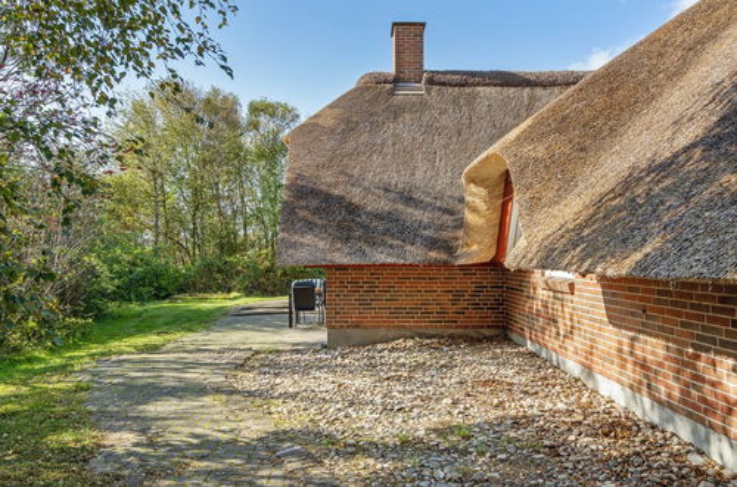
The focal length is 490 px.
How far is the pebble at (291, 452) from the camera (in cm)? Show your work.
Edges: (275, 453), (305, 451)
Physical span ≈ 25.8 cm
Span in the image = √((305 − 275)² + (453 − 451)²) = 30 px
Distance = focal length × physical span ÷ span in the image = 490 × 25.8 ÷ 30 = 421.4 cm
